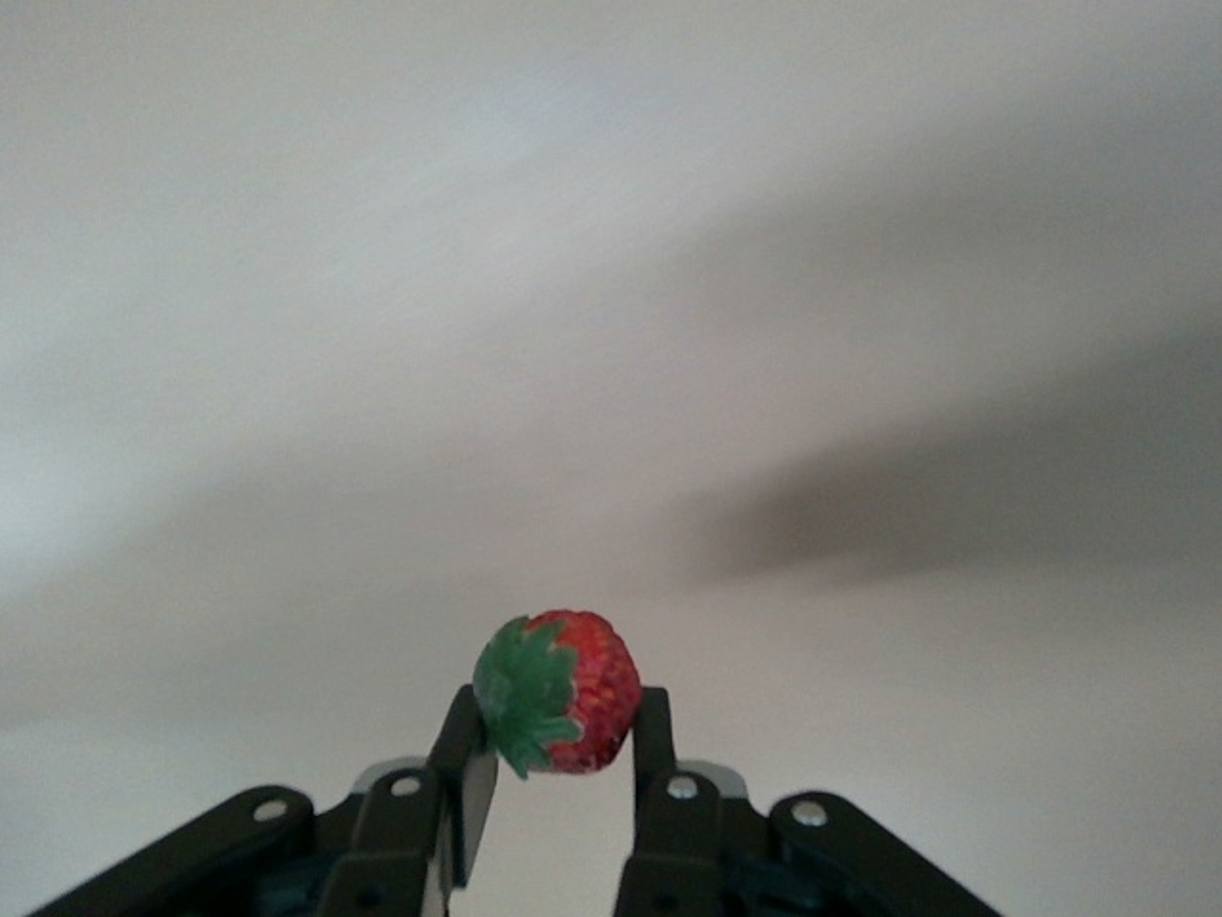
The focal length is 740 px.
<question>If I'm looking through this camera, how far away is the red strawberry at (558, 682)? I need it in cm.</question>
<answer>It's 13.8 centimeters away.</answer>
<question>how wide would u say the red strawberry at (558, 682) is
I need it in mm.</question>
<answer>I'd say 30 millimeters.</answer>
